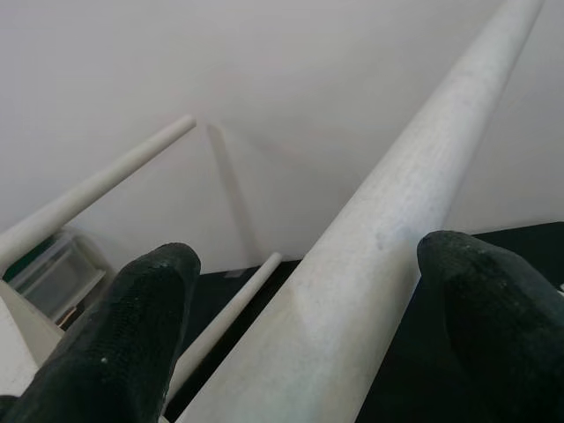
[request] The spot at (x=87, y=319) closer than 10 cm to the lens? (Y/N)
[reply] Y.
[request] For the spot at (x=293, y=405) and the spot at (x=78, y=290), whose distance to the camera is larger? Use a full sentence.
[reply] When the spot at (x=293, y=405) and the spot at (x=78, y=290) are compared by camera distance, the farther is the spot at (x=78, y=290).
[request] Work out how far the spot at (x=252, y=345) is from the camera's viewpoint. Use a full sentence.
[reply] The z-distance from the camera to the spot at (x=252, y=345) is 8.9 cm.
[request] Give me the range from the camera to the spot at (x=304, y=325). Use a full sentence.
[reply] From the lens, the spot at (x=304, y=325) is about 8.8 cm away.
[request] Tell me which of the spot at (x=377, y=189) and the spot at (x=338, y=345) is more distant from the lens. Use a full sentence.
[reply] From the camera's viewpoint, the farther of the spot at (x=377, y=189) and the spot at (x=338, y=345) is the spot at (x=377, y=189).
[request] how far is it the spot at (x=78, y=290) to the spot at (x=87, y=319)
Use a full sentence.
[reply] The distance separating the spot at (x=78, y=290) and the spot at (x=87, y=319) is roughly 97.7 cm.
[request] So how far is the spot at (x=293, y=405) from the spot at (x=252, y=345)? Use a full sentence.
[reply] The spot at (x=293, y=405) and the spot at (x=252, y=345) sit about 1.7 cm from each other.
